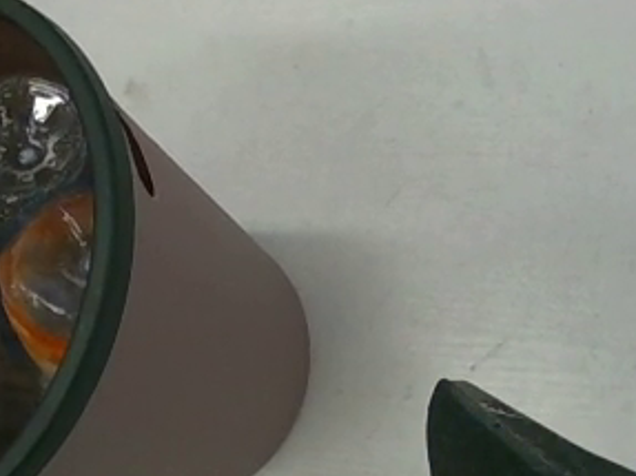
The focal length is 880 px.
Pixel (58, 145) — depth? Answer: approx. 31.5 centimetres
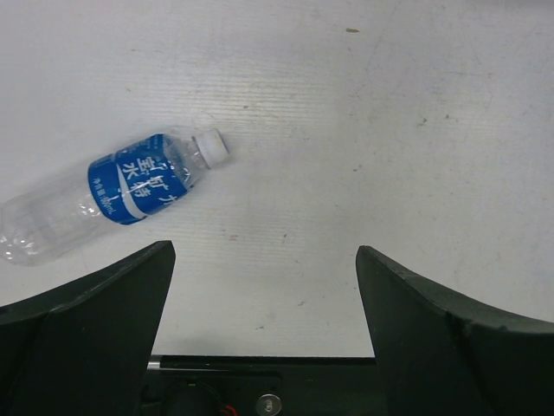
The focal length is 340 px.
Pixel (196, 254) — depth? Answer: approx. 35.0 centimetres
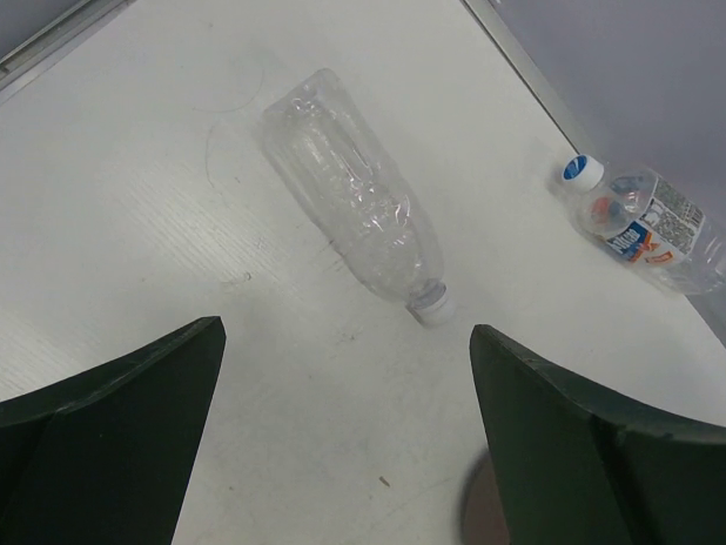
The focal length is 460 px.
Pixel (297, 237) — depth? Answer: approx. 36.1 centimetres
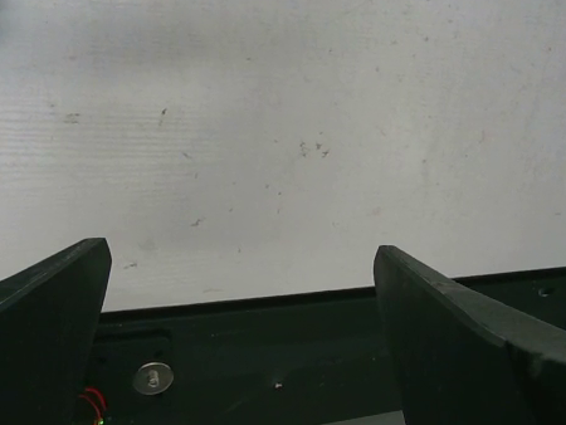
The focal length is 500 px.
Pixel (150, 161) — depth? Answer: approx. 30.5 centimetres
